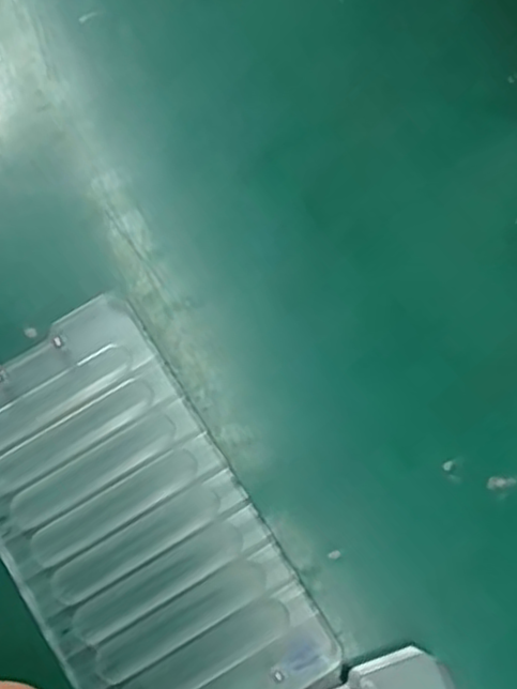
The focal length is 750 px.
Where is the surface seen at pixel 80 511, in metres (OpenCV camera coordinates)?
(-0.051, 0.048, 0.206)

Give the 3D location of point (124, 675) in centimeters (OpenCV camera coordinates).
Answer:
(-3.6, 9.0, 19.6)

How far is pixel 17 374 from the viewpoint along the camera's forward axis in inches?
8.53

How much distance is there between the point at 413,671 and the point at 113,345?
0.407 ft

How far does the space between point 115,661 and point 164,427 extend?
66 mm

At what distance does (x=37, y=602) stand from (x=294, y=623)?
2.79 inches

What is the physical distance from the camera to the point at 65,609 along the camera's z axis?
199mm

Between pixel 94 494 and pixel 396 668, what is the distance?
0.10 meters

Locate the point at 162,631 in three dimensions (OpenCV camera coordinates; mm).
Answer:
(-27, 79, 201)

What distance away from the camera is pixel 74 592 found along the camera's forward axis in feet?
0.66

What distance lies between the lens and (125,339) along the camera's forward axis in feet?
0.72

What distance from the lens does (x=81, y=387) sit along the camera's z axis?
8.50 inches

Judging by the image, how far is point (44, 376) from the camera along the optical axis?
0.22 m

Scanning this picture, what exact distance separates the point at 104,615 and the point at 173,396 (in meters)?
0.07

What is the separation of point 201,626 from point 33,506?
0.06m

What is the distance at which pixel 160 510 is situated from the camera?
20.8 centimetres

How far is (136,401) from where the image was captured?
0.709 feet

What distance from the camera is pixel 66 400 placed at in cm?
21.4
